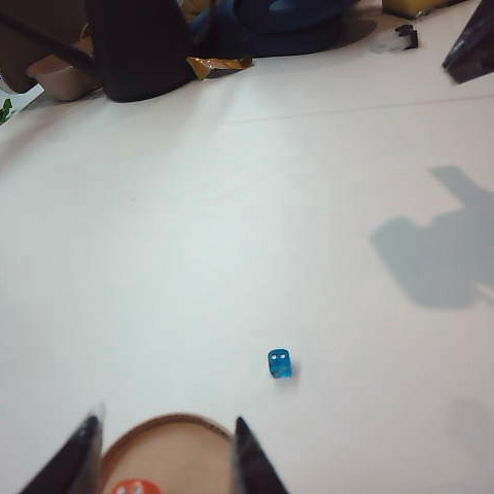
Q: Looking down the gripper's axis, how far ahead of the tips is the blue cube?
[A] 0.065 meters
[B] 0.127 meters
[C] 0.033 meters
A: [B]
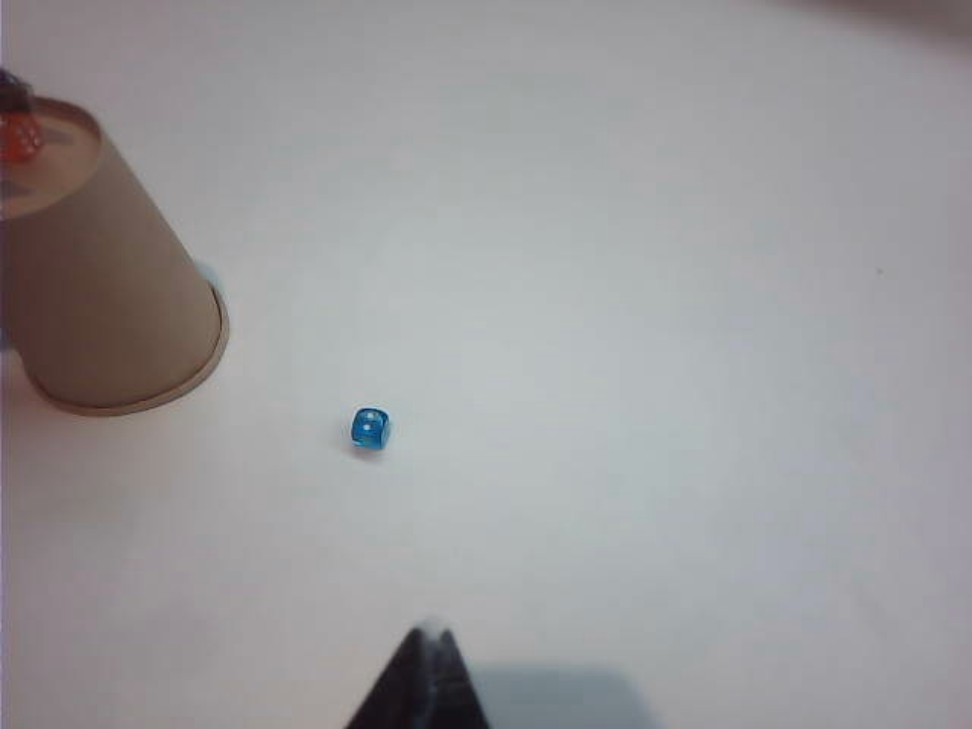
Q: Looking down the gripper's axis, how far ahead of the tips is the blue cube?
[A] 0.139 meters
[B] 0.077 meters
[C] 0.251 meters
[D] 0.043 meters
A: [A]
